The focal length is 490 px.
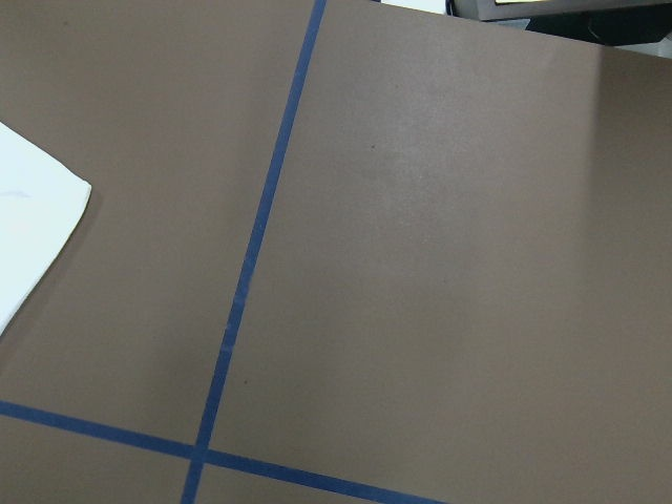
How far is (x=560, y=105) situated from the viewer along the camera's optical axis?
16.39 inches

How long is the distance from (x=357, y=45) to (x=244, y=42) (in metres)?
0.10

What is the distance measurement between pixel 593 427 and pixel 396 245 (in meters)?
0.20

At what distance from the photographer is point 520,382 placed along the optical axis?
14.53 inches

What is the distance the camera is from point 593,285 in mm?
385

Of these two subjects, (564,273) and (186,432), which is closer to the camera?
(186,432)

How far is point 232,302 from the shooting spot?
380mm

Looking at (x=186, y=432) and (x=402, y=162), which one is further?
(x=402, y=162)

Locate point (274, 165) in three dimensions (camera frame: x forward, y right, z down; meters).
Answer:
(0.404, -0.052, -0.071)

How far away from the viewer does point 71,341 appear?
0.37 metres

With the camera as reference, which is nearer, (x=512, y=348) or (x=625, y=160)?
(x=512, y=348)

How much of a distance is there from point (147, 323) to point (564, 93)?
1.298 ft

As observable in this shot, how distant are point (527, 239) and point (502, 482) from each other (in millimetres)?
185

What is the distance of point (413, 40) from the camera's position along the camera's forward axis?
1.406 ft

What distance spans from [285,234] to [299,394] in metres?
0.12

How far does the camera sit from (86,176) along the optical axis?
40.2 cm

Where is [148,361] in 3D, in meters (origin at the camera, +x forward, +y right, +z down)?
(0.371, -0.144, 0.085)

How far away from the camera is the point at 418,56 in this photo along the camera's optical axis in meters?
0.42

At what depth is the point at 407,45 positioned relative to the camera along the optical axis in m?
0.43

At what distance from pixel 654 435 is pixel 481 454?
132mm

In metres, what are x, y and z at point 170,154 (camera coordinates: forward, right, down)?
(0.406, -0.139, -0.080)
